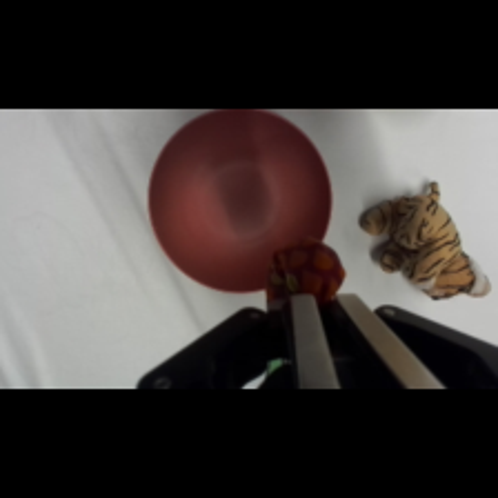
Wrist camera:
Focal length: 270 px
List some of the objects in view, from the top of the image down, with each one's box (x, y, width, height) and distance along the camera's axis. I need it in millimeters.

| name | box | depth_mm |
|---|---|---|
| red bowl | [149, 109, 182, 182] | 301 |
| tiger plush toy | [360, 182, 131, 118] | 267 |

